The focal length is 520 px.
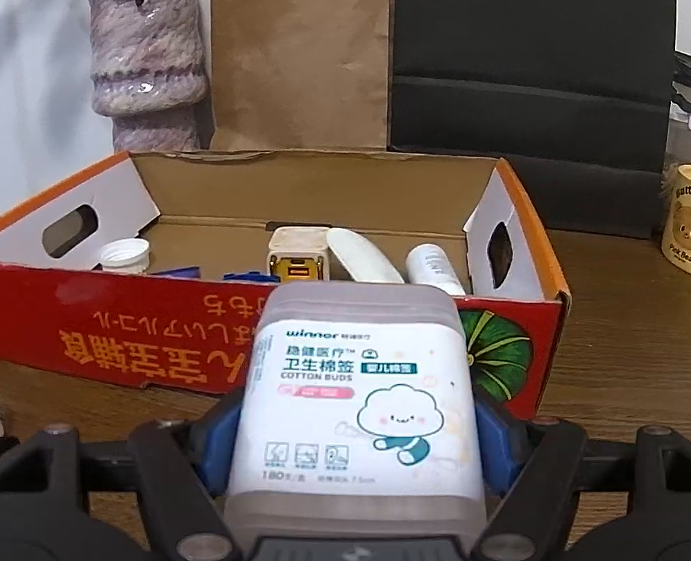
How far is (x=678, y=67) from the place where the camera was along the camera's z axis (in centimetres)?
37.0

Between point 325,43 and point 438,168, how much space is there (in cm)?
18.9

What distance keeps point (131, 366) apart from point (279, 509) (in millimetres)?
177

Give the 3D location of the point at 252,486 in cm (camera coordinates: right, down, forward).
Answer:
(-1.9, 4.2, 9.8)

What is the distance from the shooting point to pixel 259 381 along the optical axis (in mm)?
118

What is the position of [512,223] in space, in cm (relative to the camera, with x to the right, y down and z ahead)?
(10.1, -3.4, 30.1)

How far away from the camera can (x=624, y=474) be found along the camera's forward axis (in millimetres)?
81

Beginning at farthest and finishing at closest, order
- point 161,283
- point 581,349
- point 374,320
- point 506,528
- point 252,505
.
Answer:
point 581,349
point 161,283
point 374,320
point 252,505
point 506,528

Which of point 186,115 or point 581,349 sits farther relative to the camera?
point 186,115

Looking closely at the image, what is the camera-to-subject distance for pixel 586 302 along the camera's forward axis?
1.082 ft

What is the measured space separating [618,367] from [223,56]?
49.2 cm

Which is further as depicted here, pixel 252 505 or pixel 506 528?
pixel 252 505

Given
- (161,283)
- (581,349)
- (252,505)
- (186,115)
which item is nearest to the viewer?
(252,505)

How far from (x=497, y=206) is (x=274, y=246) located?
0.509 ft

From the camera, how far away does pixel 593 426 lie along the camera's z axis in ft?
0.734

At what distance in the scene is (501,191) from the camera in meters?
0.347

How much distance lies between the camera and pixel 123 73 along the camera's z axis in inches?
18.45

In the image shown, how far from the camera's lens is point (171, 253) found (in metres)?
0.403

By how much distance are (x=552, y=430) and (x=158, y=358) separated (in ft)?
0.640

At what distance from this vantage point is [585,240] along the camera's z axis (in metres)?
0.425

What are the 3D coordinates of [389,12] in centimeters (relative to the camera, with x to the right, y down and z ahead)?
(4.2, -26.7, 46.3)

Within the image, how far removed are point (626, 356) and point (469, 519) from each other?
0.230 meters

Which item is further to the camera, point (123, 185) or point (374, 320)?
point (123, 185)
